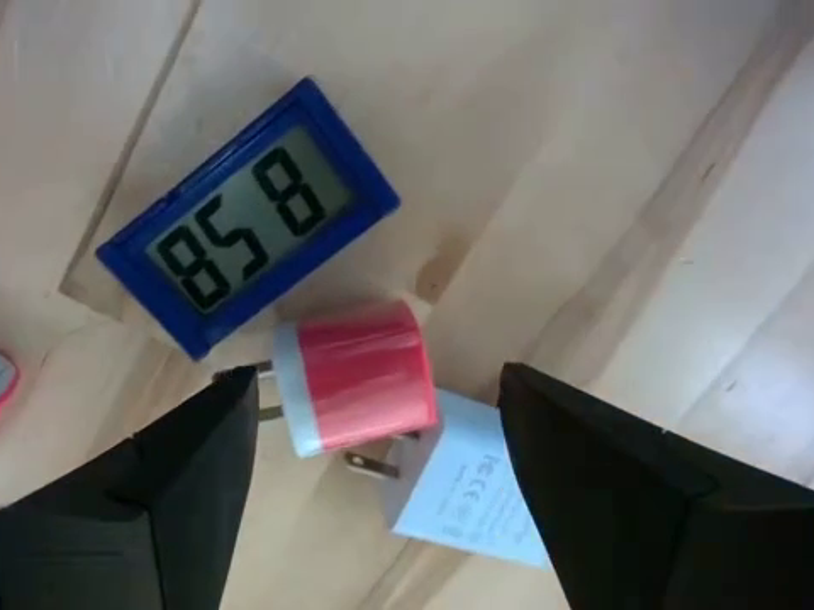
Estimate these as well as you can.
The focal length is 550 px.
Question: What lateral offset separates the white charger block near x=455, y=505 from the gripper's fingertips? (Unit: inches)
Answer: right by 0.8 inches

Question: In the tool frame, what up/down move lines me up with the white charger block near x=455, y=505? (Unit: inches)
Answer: down by 2.0 inches

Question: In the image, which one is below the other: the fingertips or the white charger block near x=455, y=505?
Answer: the white charger block near x=455, y=505

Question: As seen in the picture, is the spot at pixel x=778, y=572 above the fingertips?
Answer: no

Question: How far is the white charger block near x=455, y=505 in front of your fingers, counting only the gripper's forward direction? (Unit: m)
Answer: ~0.025 meters

